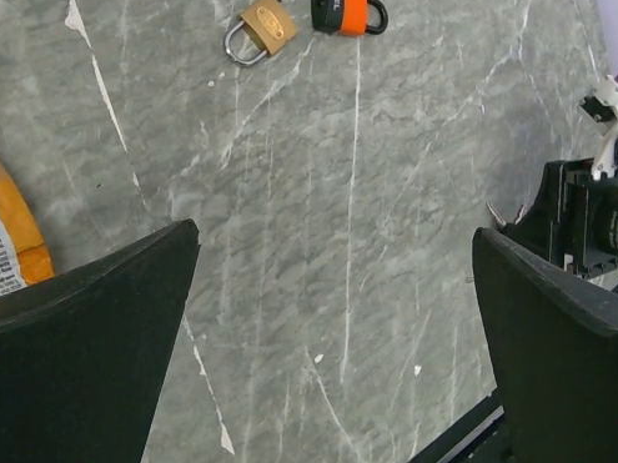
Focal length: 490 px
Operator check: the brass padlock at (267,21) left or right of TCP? Left.
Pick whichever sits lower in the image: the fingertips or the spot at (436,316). The spot at (436,316).
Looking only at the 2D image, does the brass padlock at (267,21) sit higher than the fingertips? Yes.
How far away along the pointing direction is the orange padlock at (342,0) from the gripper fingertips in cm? 26.9 centimetres.
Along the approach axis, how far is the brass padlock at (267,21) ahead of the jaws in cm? 23.6 centimetres.
